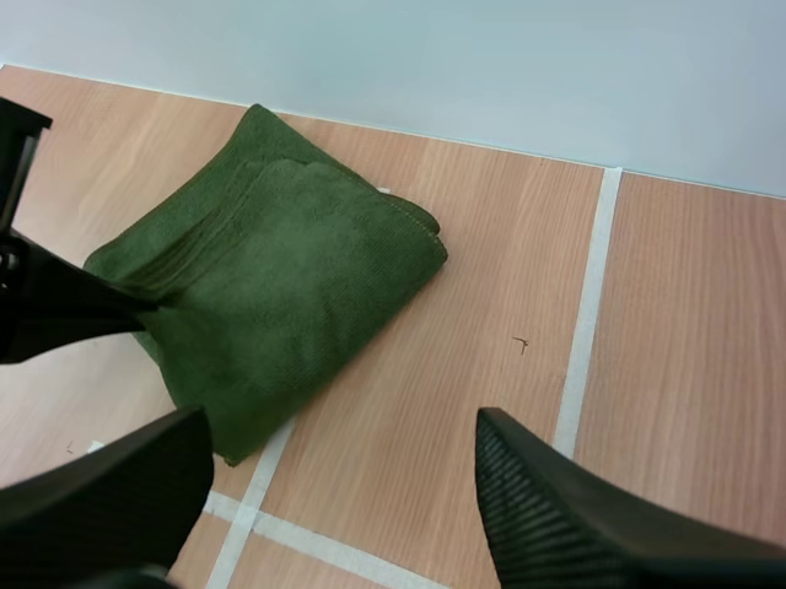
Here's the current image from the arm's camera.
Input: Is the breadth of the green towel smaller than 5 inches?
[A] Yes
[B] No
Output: [B] No
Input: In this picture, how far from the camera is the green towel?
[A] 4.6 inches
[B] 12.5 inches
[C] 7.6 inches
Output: [B] 12.5 inches
